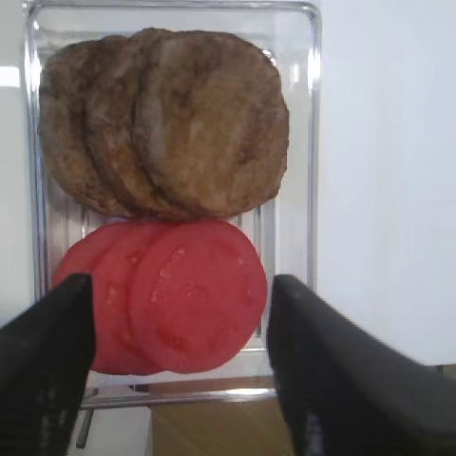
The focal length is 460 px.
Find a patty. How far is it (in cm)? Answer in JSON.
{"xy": [212, 125], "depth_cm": 22.0}
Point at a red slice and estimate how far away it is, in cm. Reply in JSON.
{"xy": [199, 287], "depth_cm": 24.5}
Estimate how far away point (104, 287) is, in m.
0.228
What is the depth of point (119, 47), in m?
0.215
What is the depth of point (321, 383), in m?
0.083
